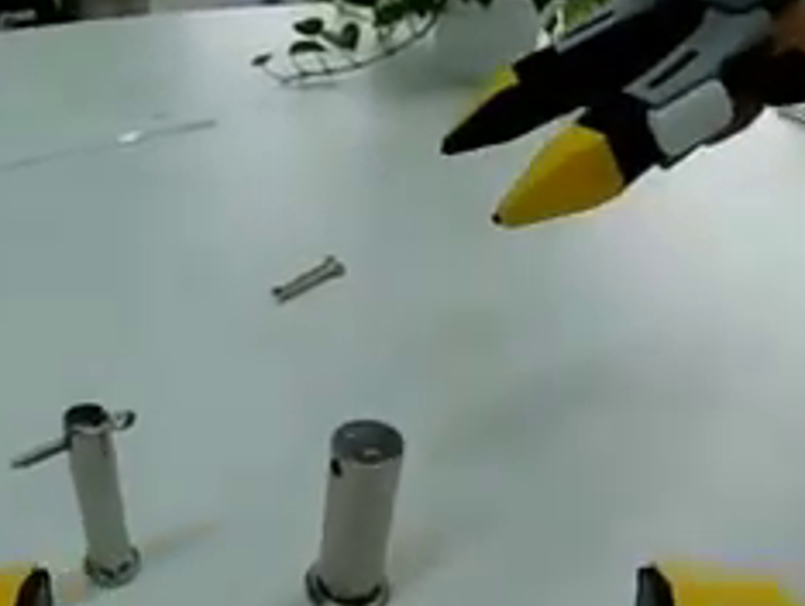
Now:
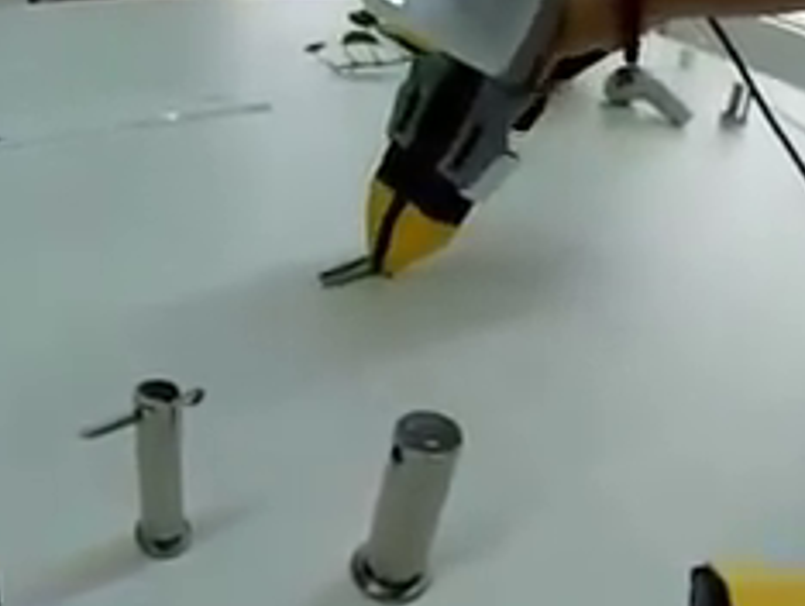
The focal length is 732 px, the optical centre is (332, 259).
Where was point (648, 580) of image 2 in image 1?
[604, 577]
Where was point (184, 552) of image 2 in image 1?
[133, 579]
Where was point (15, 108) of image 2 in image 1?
out of view
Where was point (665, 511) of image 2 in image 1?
[625, 503]
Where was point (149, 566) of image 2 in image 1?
[100, 594]
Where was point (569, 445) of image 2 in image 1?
[526, 444]
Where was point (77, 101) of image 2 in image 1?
[23, 131]
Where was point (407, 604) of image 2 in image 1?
out of view
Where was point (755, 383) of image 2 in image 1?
[719, 366]
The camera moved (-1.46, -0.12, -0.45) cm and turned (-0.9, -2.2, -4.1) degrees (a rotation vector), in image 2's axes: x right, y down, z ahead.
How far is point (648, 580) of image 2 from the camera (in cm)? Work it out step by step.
In image 1: (604, 577)
Lens distortion: too large to triangulate
Estimated depth ≈ 23.0 cm
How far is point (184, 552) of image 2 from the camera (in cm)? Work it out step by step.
In image 1: (133, 579)
Lens distortion: too large to triangulate
Estimated depth ≈ 22.2 cm
